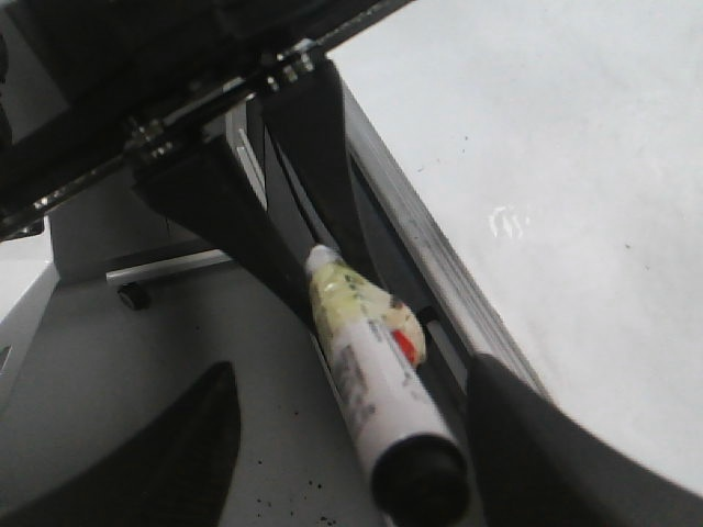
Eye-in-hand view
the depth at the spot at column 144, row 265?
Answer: 123.8 cm
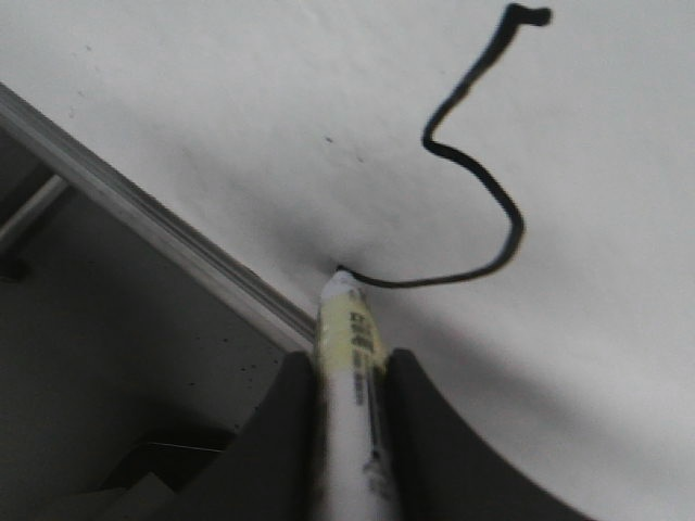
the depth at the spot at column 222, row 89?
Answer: 18.6 cm
